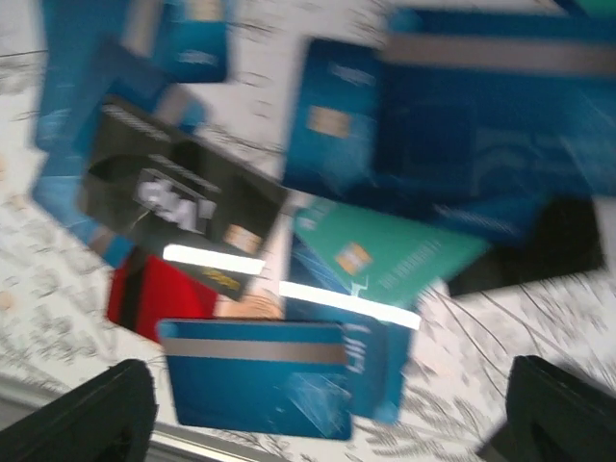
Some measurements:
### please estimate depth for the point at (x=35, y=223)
7.8 in

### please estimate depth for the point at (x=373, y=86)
5.6 in

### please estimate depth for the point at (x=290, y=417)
7.1 in

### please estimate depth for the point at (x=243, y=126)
6.2 in

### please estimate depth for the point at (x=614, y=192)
5.0 in

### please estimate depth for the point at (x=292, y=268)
6.5 in

